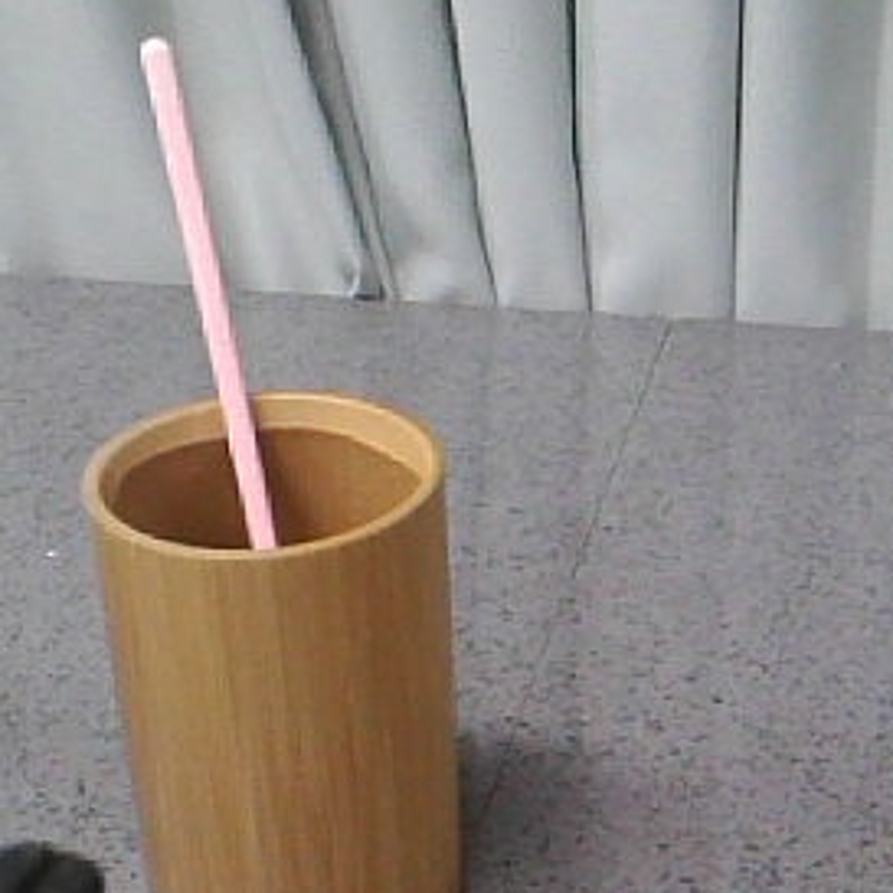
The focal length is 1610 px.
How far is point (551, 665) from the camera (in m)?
0.527
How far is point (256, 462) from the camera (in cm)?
38.6
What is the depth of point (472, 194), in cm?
78.4
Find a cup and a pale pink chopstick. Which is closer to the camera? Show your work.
Cup: at (282, 675), depth: about 34.9 cm
Pale pink chopstick: at (253, 505), depth: about 38.6 cm
Comparison: 34.9 < 38.6
Answer: cup
